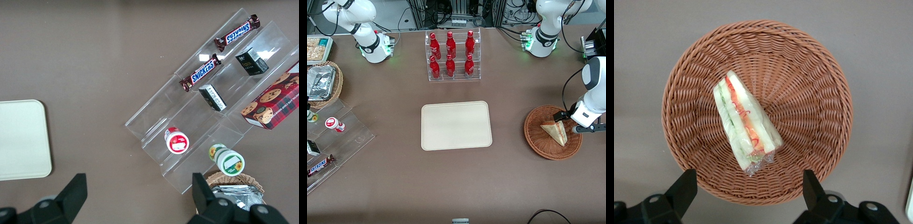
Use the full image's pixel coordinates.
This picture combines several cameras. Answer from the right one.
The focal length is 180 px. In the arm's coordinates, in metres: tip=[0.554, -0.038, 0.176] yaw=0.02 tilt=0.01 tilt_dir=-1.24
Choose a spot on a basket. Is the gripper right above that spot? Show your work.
Basket: pixel (810, 69)
Going straight down, the gripper lands at: (753, 152)
Error right in the picture ~ 0.088 m
Error up in the picture ~ 0.098 m
Picture right, in the arm's axes = (cos(yaw), sin(yaw)) = (cos(0.02), sin(0.02)) = (1.000, 0.020)
Picture up, in the arm's axes = (-sin(yaw), cos(yaw)) = (-0.020, 1.000)
Move = error right * picture right + error up * picture up = 0.088 * (1.000, 0.020) + 0.098 * (-0.020, 1.000) = (0.086, 0.100) m
Goal = tip + move = (0.554, -0.038) + (0.086, 0.100) = (0.640, 0.062) m
Distance to move = sqrt(0.086**2 + 0.100**2) = 0.132 m
Lined up (within 0.02 m)? 0.132 >= 0.02, so no
